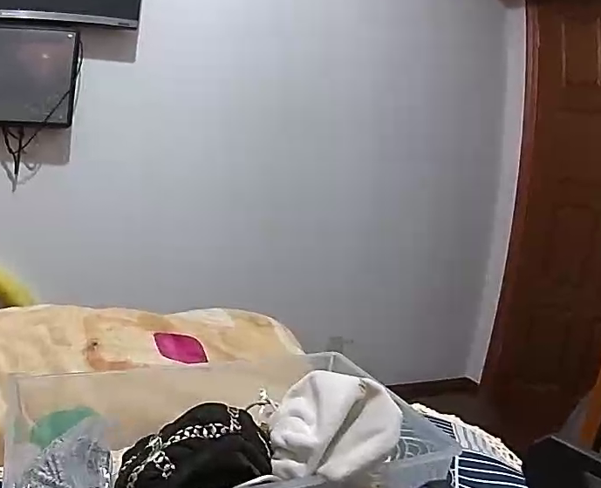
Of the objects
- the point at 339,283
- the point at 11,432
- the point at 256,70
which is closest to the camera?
the point at 11,432

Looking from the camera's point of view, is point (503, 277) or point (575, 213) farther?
point (503, 277)

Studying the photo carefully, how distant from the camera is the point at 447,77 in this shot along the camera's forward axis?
215.8 cm

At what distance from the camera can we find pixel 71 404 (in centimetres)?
34.1

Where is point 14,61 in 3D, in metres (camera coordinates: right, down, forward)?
(-0.740, -0.531, 1.255)

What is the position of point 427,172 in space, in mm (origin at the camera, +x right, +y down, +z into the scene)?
(529, -301, 2169)

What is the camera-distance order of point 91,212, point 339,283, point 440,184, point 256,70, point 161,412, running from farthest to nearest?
1. point 440,184
2. point 339,283
3. point 256,70
4. point 91,212
5. point 161,412

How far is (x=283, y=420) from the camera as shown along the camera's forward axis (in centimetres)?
29.2

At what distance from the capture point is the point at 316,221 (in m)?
1.925

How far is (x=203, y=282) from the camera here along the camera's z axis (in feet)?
5.701

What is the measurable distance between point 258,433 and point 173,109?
4.754 ft

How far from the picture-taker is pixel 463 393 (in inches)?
97.35

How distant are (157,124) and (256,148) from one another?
0.344 m

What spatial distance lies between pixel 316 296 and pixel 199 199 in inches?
23.19

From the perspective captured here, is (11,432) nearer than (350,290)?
Yes

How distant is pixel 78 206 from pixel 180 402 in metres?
1.262

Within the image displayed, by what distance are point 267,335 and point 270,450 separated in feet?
2.313

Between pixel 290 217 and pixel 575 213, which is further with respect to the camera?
pixel 575 213

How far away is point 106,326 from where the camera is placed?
0.823 m

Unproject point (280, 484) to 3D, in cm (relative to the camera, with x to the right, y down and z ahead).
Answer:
(-0.7, 11.6, 24.4)

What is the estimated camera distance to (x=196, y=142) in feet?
5.406

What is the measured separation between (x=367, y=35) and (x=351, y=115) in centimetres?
32.8

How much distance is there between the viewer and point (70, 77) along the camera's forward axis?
4.412 feet
